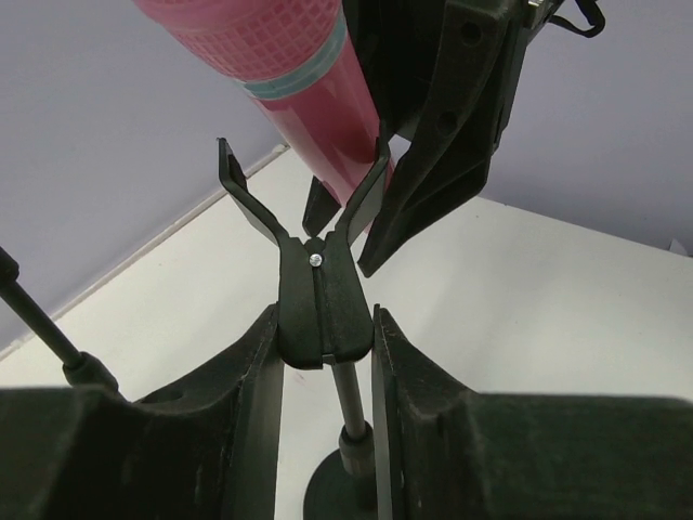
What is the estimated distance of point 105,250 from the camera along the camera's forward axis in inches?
23.11

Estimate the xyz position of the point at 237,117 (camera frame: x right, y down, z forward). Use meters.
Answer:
(-0.189, -0.249, 0.713)

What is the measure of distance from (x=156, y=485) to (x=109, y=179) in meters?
0.616

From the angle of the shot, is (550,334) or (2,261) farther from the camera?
(550,334)

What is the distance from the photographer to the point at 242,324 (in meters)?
0.507

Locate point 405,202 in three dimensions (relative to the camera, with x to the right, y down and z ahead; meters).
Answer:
(0.025, -0.028, 0.186)

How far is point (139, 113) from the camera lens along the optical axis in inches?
22.03

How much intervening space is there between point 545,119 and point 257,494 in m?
0.628

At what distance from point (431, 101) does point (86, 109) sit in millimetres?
499

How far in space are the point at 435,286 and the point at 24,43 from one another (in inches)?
20.38

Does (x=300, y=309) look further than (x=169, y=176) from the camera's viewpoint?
No

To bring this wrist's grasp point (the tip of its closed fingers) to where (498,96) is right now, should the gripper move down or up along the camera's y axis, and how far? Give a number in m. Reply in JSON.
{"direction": "up", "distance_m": 0.085}

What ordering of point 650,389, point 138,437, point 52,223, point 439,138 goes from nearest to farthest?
point 138,437, point 439,138, point 650,389, point 52,223

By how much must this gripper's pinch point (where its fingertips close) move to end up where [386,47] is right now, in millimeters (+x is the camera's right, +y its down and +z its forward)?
(23, -117, 41)

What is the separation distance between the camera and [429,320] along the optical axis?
0.494 meters

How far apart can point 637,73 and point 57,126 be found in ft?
2.212

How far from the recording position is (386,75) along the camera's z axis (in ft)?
0.665

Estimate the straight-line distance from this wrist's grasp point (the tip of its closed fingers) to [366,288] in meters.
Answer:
0.387

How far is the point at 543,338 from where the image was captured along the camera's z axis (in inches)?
18.31

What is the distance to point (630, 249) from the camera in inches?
21.77

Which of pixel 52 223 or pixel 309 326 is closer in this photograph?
pixel 309 326

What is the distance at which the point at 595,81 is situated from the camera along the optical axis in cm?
51.6

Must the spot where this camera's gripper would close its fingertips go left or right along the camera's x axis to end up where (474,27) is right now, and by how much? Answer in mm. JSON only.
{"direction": "right", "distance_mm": 49}

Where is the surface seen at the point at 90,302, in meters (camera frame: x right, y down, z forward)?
(-0.338, 0.049, 0.548)

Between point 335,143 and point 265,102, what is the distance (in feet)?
0.102

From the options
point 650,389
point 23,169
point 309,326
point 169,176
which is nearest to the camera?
point 309,326

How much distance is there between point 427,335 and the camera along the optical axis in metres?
0.479
